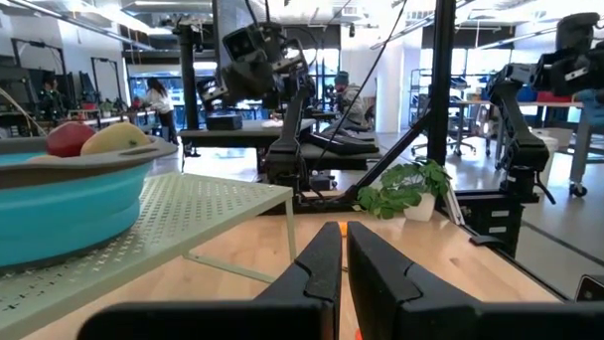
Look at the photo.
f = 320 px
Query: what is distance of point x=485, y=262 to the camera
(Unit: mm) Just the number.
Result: 520
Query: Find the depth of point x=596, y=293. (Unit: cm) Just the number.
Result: 36.7
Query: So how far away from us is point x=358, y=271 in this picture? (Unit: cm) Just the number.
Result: 8.6
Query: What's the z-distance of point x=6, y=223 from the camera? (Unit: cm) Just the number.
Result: 20.3
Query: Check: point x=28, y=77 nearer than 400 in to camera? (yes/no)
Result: yes
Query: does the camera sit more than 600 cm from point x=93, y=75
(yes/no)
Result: no
